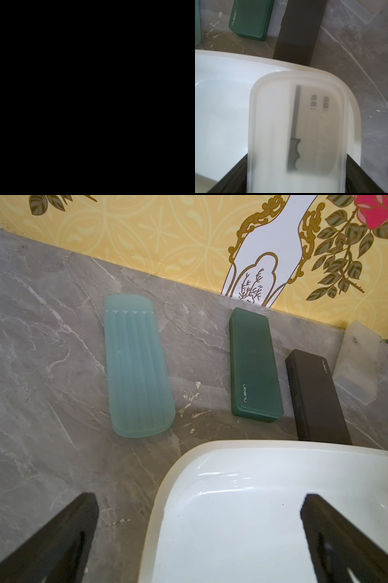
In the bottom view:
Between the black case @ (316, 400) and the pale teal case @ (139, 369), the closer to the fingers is the pale teal case.
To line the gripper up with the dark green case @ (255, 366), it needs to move 91 mm right.
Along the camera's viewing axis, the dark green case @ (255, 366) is 333 mm out.
